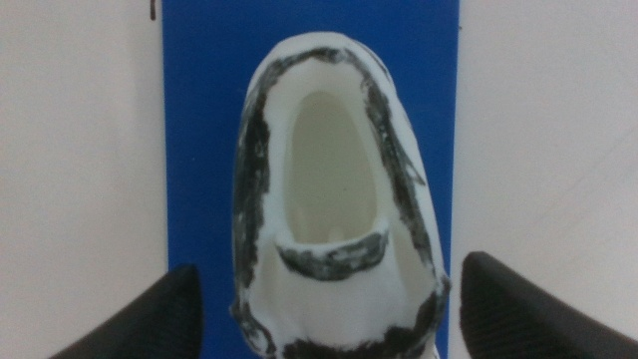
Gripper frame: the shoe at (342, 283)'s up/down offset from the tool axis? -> up 13mm
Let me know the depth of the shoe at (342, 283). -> 99mm
